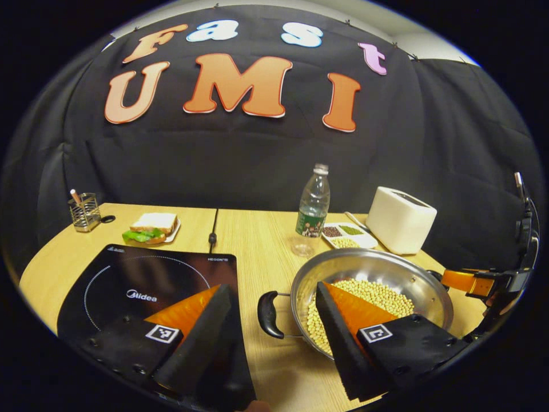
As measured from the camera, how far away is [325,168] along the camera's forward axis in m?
0.36

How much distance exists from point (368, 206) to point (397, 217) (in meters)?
0.44

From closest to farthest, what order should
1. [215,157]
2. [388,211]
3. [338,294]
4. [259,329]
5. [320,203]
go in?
[338,294]
[259,329]
[320,203]
[388,211]
[215,157]

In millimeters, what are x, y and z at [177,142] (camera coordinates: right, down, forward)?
(-346, -259, 554)

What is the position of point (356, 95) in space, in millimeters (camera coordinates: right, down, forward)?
(341, -509, 562)

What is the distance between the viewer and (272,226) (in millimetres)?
553

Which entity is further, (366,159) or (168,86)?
(366,159)

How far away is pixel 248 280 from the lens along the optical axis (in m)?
0.31

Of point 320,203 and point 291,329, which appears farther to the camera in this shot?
point 320,203

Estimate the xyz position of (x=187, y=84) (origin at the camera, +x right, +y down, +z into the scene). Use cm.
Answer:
(-29.4, -47.8, 44.5)

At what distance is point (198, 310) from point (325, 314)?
0.290ft

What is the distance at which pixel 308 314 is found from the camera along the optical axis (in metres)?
0.21

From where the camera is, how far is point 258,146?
0.63 meters

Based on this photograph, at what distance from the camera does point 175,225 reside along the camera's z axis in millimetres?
445

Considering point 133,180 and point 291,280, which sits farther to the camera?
point 133,180

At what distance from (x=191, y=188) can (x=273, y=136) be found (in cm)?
38.0

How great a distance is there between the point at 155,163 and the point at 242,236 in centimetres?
46.9

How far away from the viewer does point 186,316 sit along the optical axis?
0.09 meters

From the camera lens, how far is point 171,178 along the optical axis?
0.61 m

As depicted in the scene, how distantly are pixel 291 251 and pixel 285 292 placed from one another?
0.476 feet

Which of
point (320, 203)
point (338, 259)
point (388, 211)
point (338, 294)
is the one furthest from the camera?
point (388, 211)

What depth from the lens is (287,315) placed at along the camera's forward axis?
232 mm

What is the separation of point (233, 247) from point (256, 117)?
1.611ft
